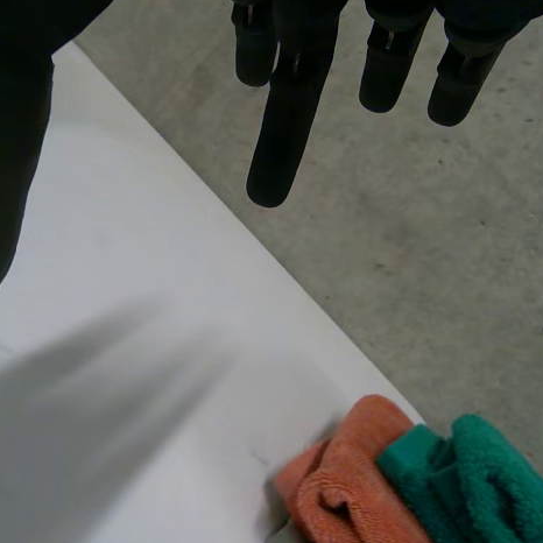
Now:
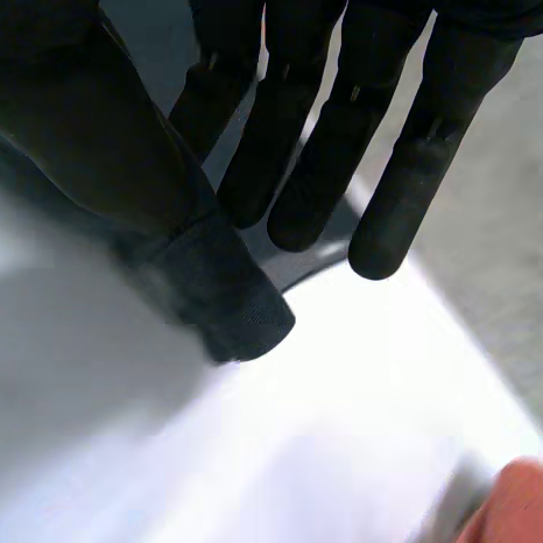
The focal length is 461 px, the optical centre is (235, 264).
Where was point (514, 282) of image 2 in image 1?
[369, 285]
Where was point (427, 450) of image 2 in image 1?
[305, 406]
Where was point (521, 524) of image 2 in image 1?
[357, 422]
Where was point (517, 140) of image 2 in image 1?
[352, 177]
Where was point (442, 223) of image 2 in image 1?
[309, 245]
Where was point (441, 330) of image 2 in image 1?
[317, 328]
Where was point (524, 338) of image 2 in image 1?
[384, 329]
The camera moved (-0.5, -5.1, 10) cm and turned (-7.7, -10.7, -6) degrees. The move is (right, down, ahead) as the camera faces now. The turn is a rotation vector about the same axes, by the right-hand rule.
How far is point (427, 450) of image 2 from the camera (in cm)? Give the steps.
In image 1: (305, 406)
Lens distortion: small
Corrected for the turn = (305, 406) rotated by (7.7, 10.7, 6) degrees = (380, 356)
Shift in y = 356 − 450 = -94 px
Pixels from centre = 356 − 264 = 92 px
Depth = (focal length × move down − pixels from centre × move ahead) / shift = (461 × (-5.1) − 92 × 10) / (-94) = (-2351.1 − 920) / (-94) = -3271.1 / (-94) = 34.8 cm
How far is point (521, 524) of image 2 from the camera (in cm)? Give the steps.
In image 1: (357, 422)
Lens distortion: small
Corrected for the turn = (357, 422) rotated by (7.7, 10.7, 6) degrees = (433, 380)
Shift in y = 380 − 524 = -144 px
Pixels from centre = 380 − 264 = 116 px
Depth = (focal length × move down − pixels from centre × move ahead) / shift = (461 × (-5.1) − 116 × 10) / (-144) = (-2351.1 − 1160) / (-144) = -3511.1 / (-144) = 24.4 cm
